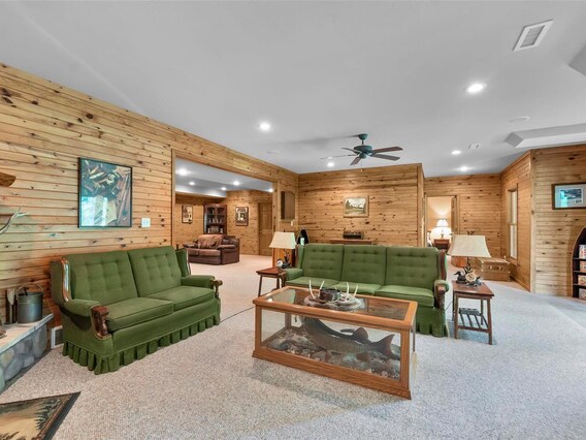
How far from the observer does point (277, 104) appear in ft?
11.9

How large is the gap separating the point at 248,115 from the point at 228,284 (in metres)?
3.71

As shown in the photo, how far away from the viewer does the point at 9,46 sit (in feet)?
7.96

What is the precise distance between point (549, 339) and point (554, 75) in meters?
2.85

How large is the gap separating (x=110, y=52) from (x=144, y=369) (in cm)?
283

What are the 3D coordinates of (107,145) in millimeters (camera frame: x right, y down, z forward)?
(-2293, -926, 3514)

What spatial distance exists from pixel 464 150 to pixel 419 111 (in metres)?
2.70

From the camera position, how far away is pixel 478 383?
7.69 feet

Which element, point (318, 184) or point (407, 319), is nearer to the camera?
point (407, 319)

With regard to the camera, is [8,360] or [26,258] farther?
[26,258]

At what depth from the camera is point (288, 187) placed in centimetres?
802

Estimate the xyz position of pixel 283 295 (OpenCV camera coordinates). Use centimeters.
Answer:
(-10, 81, 303)

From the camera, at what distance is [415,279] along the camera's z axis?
3867 mm

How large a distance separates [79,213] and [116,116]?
132 cm

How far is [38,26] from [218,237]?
782 cm

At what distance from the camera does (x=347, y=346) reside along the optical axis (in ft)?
8.94

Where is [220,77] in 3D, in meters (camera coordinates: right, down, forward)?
(-0.75, -1.46, 2.93)

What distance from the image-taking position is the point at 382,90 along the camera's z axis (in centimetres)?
321

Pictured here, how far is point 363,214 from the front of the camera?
7.84 m

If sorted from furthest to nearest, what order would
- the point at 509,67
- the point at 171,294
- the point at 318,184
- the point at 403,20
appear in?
the point at 318,184 > the point at 171,294 > the point at 509,67 > the point at 403,20

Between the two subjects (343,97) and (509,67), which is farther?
(343,97)

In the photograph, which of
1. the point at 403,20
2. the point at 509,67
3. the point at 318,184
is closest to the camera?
the point at 403,20

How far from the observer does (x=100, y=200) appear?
3.40 metres
